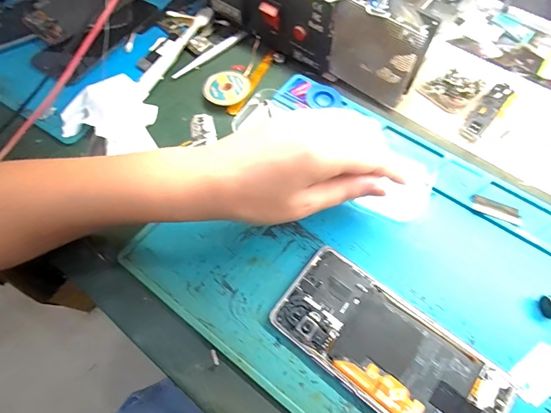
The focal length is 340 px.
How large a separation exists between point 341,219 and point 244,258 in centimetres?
8.5

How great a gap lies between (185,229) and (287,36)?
0.210 meters

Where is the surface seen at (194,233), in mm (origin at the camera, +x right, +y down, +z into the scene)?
(-67, 23, 286)

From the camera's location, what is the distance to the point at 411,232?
0.887 ft

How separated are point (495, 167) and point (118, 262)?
0.335 meters

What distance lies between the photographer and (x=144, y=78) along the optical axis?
13.84 inches

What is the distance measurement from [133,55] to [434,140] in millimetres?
329

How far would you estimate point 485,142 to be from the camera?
31.3 cm

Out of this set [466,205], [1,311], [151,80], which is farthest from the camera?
[1,311]

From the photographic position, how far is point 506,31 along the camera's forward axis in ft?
1.196

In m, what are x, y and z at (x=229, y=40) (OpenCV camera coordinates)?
(-0.050, -0.182, 0.377)

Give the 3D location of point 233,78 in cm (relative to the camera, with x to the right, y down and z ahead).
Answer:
(-4.2, -13.0, 34.7)

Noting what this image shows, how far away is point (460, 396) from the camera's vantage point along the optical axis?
0.714 feet

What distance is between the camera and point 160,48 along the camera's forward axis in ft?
1.206

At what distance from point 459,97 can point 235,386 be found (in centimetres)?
32.8

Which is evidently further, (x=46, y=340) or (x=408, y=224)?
(x=46, y=340)

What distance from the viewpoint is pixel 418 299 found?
0.825 feet

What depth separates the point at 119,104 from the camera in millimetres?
340

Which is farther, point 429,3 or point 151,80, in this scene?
point 429,3

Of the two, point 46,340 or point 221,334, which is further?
point 46,340

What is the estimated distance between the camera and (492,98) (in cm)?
31.8

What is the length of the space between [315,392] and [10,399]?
3.673 ft

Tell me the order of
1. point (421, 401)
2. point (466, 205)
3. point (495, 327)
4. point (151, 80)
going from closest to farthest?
point (421, 401), point (495, 327), point (466, 205), point (151, 80)
